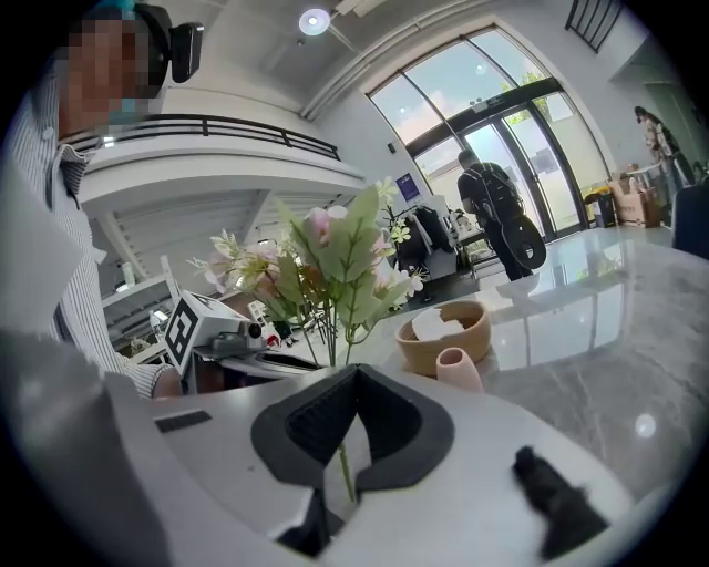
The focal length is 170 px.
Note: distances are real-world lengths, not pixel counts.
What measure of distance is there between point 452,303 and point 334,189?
9.697ft

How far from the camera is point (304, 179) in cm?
208.4

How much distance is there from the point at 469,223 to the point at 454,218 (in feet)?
0.807

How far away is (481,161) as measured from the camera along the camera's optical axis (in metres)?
2.267

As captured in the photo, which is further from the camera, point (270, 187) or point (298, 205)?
point (298, 205)

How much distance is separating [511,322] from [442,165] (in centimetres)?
359.0

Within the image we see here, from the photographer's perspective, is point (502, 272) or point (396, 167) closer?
point (502, 272)

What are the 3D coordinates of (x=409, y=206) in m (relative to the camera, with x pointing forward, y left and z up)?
(2.959, -0.985, 1.448)

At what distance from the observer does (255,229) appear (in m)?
2.883

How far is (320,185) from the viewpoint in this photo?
240.5 cm

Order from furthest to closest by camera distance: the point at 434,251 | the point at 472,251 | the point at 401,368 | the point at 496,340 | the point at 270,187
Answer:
the point at 434,251 → the point at 472,251 → the point at 270,187 → the point at 401,368 → the point at 496,340

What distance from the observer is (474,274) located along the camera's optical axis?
233.4cm

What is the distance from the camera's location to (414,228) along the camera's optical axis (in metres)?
2.611

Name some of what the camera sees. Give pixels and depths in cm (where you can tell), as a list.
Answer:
- leafy pink flower (338, 249)
- small pink vase (454, 368): 17.6 cm
- single green stem (346, 471)

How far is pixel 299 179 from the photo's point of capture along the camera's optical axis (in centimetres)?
203.1

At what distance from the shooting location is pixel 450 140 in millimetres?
2391

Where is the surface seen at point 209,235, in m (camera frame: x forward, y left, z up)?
(2.306, 2.578, 0.822)

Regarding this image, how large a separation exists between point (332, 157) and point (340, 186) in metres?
1.149
